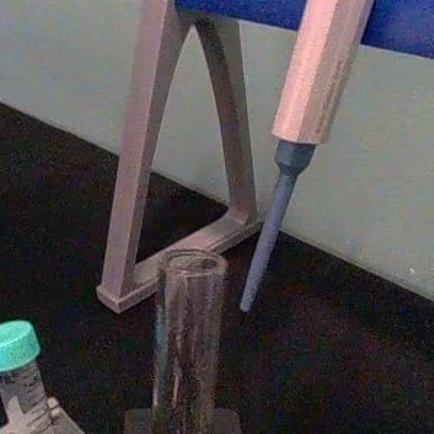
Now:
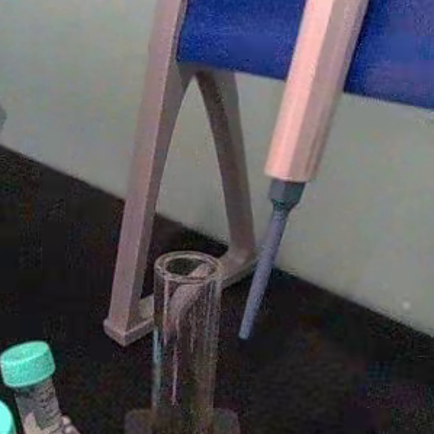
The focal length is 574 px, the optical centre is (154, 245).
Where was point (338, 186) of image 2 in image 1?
[346, 146]
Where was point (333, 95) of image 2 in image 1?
[349, 48]
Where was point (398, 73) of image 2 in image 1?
[424, 22]
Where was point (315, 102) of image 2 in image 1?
[330, 55]
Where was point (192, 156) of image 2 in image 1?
[190, 111]
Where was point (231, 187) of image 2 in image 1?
[231, 146]
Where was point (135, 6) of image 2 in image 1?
out of view
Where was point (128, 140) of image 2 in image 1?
[122, 93]
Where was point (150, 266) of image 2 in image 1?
[145, 228]
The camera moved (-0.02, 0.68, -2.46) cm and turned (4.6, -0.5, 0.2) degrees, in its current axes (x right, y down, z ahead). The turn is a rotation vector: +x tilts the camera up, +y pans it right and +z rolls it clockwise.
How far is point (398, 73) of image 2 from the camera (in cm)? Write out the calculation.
In image 1: (424, 22)
Lens distortion: small
Corrected for the turn = (424, 22) rotated by (-4.6, 0.5, -0.2) degrees = (422, 72)
Disparity in x = 422 − 398 = 24 px
Pixels from centre = 422 − 154 = 268 px
Depth = (focal length × move right − pixels from centre × move ahead) ÷ disparity = (574 × (-0.02) − 268 × (-2.46)) ÷ 24 = (-11.48 − (-659.28)) ÷ 24 = 647.8 ÷ 24 = 27.0 cm
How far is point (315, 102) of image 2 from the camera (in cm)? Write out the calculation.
In image 1: (330, 55)
Lens distortion: small
Corrected for the turn = (330, 55) rotated by (-4.6, 0.5, -0.2) degrees = (331, 104)
Disparity in x = 331 − 315 = 16 px
Pixels from centre = 331 − 154 = 177 px
Depth = (focal length × move right − pixels from centre × move ahead) ÷ disparity = (574 × (-0.02) − 177 × (-2.46)) ÷ 16 = (-11.48 − (-435.42)) ÷ 16 = 423.94 ÷ 16 = 26.5 cm
